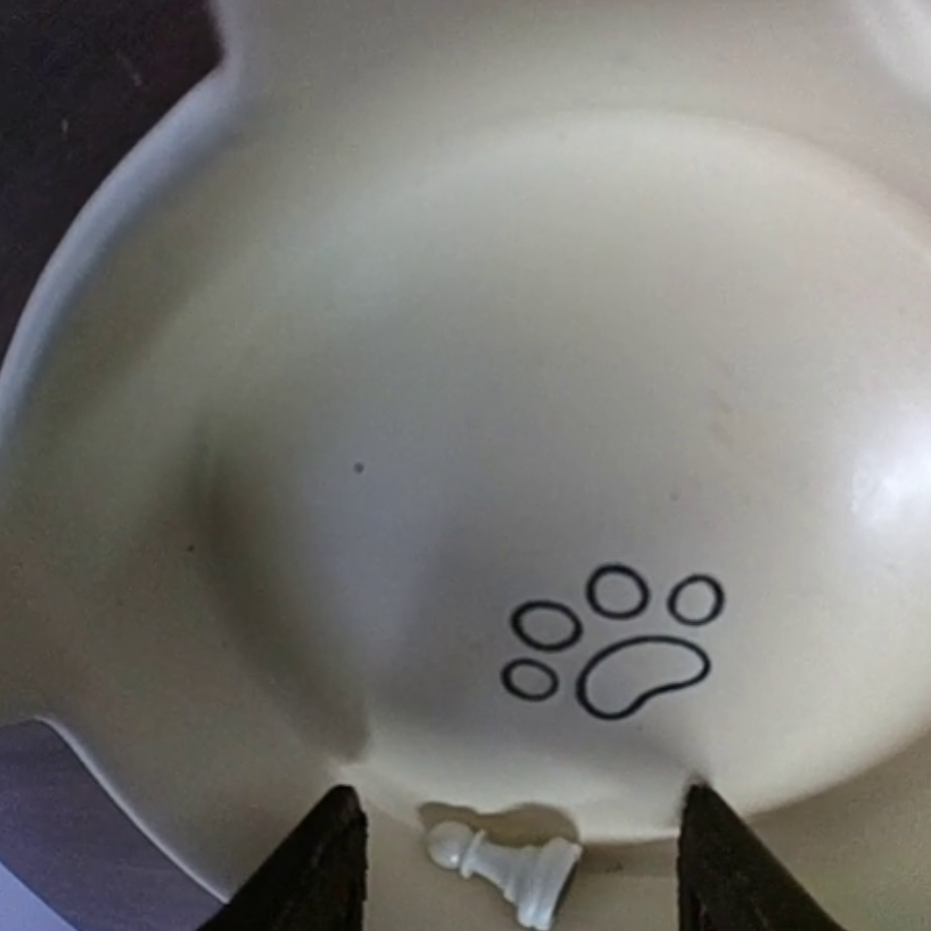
What translation, sideways and vertical only, points the jaws at the white pawn, in meters? No need to be exact.
Right by 0.00 meters and down by 0.01 meters
